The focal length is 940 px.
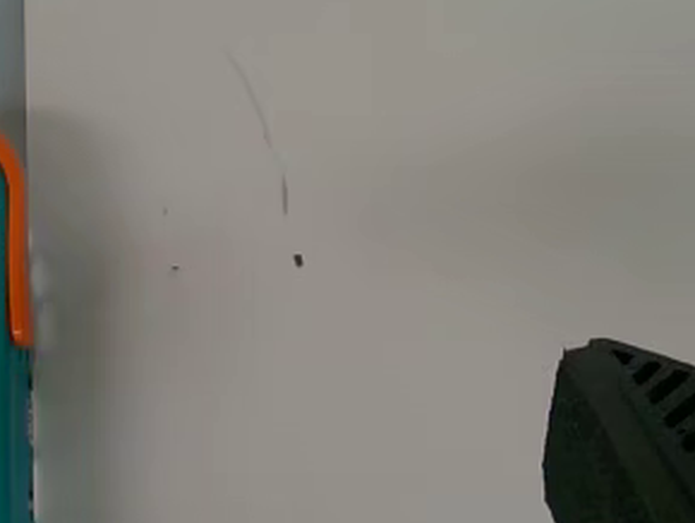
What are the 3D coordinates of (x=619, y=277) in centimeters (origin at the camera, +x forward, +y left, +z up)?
(42.8, -12.1, -0.7)

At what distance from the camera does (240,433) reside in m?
0.401

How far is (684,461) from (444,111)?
38.9cm

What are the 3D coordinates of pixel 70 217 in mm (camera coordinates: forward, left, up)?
(449, 135, 22)

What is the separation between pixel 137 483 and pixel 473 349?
0.514 feet

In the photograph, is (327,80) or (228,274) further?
(327,80)

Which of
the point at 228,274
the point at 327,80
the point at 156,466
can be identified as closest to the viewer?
the point at 156,466

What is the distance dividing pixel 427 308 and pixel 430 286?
11 mm

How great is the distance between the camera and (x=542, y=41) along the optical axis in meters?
0.484

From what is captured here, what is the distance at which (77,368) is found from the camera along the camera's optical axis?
41.5 centimetres

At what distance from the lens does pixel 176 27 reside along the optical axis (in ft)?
1.624

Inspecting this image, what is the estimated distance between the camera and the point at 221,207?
44.8 cm

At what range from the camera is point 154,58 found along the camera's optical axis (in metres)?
0.487

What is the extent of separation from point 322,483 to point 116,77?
0.777 feet

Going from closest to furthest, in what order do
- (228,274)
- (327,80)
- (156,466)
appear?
(156,466) → (228,274) → (327,80)

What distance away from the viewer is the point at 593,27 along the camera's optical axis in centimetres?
48.8

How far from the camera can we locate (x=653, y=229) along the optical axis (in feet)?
1.438

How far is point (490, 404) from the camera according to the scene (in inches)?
15.90

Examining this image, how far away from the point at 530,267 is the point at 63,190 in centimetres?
22.7

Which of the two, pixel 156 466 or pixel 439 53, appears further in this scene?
pixel 439 53

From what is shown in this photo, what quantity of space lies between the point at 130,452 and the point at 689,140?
11.70 inches

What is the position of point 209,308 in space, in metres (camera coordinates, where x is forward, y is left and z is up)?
(0.426, 0.064, -0.022)

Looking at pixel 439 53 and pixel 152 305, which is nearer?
pixel 152 305
